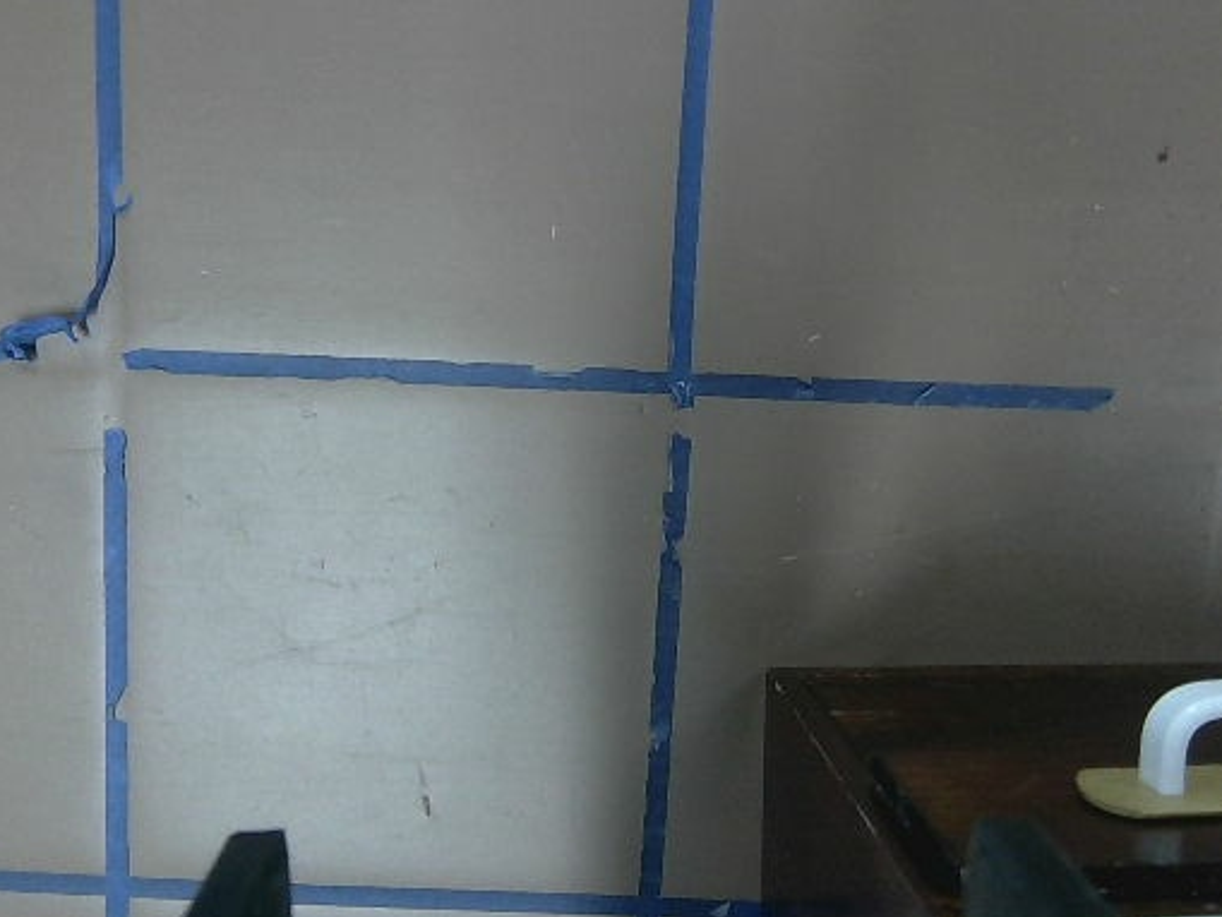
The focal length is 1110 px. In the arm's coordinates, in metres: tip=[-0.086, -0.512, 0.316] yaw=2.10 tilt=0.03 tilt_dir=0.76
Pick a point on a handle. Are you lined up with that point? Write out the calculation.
Handle: pixel (1196, 704)
Where the gripper would land: (559, 492)
Offset right in the picture: about 0.188 m
Offset up in the picture: about -0.043 m
Picture right, in the arm's axes = (cos(yaw), sin(yaw)) = (cos(2.10), sin(2.10)) = (-0.505, 0.863)
Picture up, in the arm's axes = (-sin(yaw), cos(yaw)) = (-0.863, -0.505)
Move = offset right * picture right + offset up * picture up = 0.188 * (-0.505, 0.863) + (-0.043) * (-0.863, -0.505) = (-0.058, 0.184) m
Goal = tip + move = (-0.086, -0.512) + (-0.058, 0.184) = (-0.144, -0.328) m
Length of the move = sqrt((-0.058)^2 + 0.184^2) = 0.193 m
Lined up (within 0.02 m)? 0.193 >= 0.02, so no
